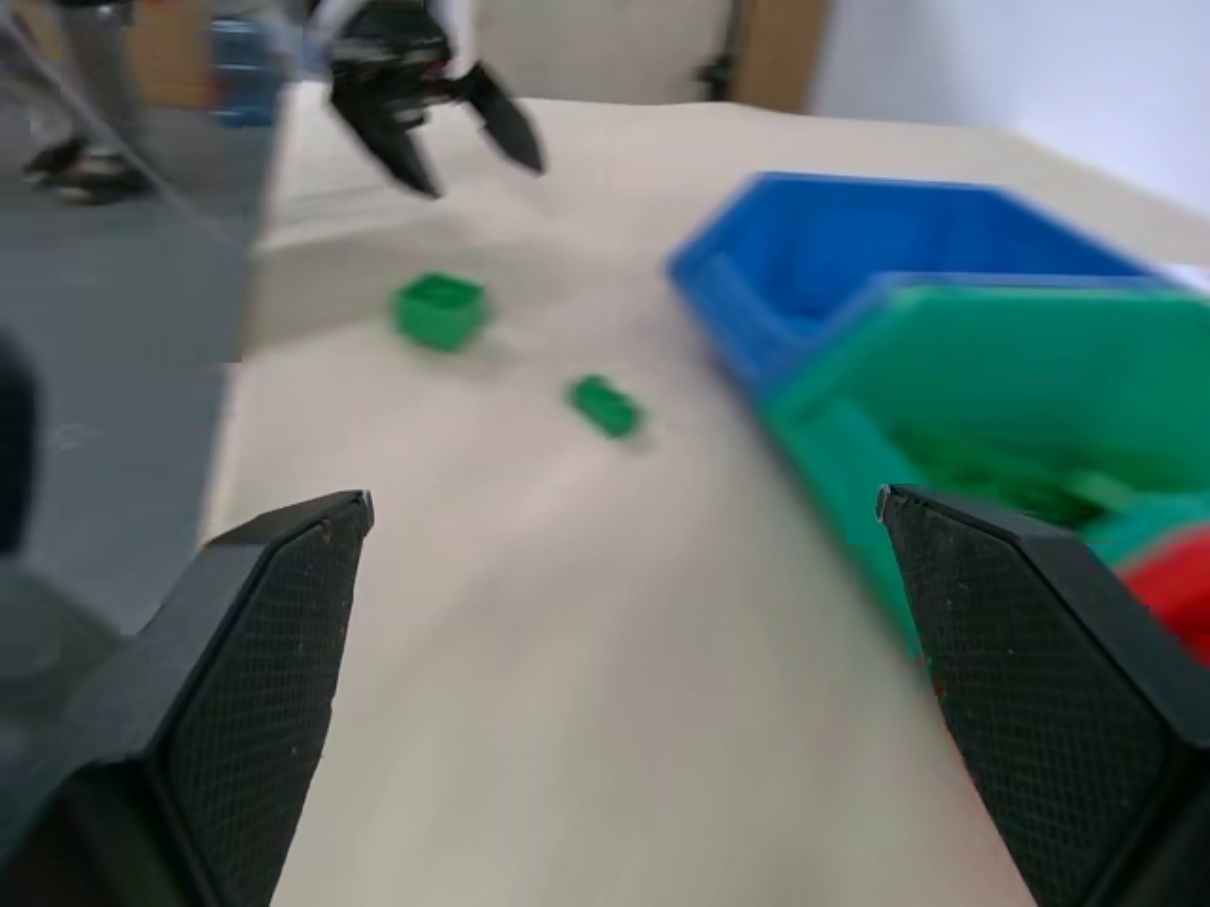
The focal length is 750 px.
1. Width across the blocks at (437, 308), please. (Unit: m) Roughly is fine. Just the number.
0.04
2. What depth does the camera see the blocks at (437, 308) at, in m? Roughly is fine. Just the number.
0.33
